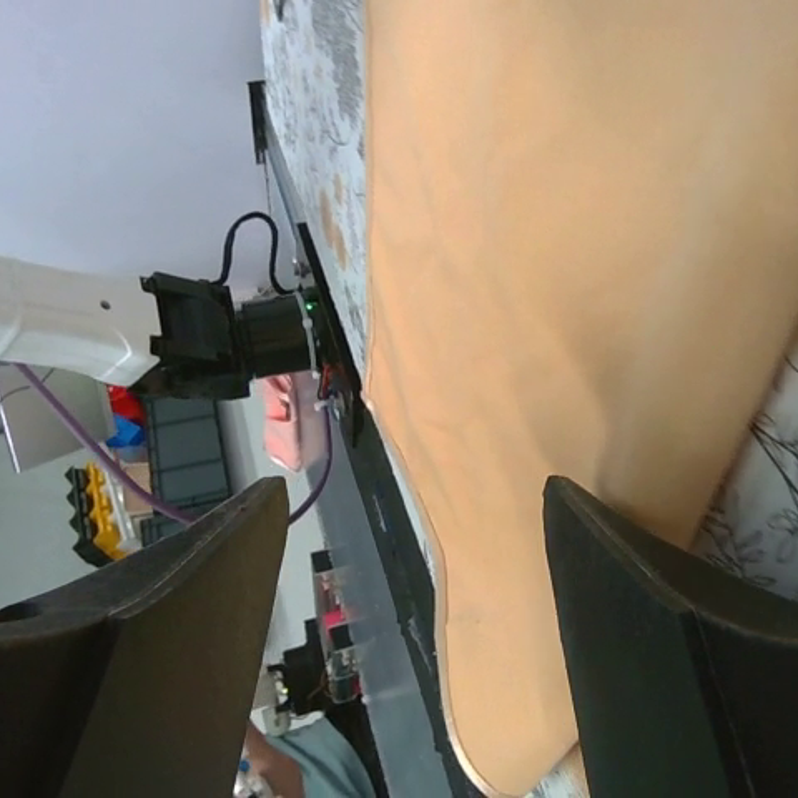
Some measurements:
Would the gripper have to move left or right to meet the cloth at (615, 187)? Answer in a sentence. To grasp the cloth at (615, 187), the jaws have to slide right.
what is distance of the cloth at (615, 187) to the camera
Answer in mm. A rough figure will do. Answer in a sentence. Judging by eye, the cloth at (615, 187) is 131 mm from the camera.
